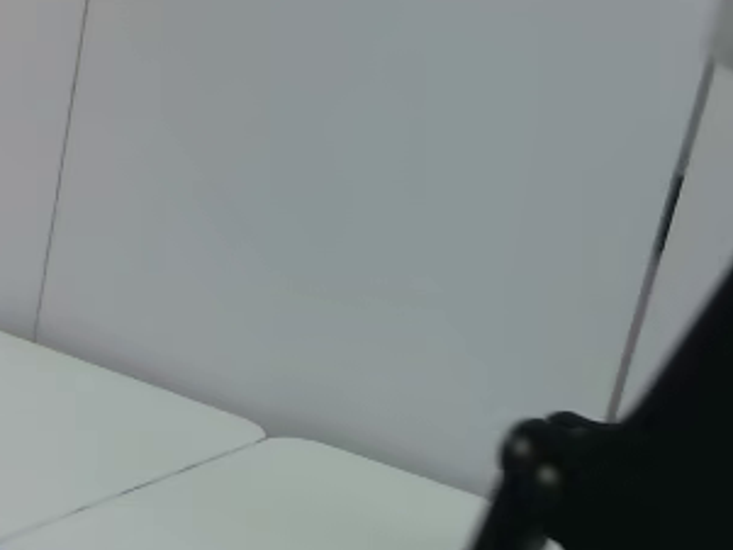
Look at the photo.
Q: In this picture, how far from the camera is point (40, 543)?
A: 65.1 cm
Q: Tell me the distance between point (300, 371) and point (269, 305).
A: 4.6 cm
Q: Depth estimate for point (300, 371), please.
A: 92.0 cm
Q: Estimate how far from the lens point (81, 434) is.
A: 81.5 cm
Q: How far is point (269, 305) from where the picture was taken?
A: 92.3 cm
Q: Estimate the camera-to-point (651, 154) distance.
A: 83.7 cm
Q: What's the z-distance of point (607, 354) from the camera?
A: 85.3 cm
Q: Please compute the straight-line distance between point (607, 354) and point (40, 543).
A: 35.5 cm
